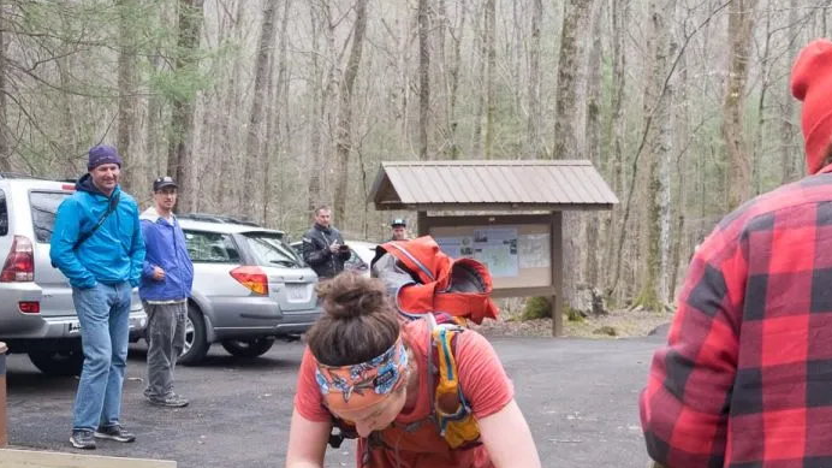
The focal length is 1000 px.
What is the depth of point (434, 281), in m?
2.48
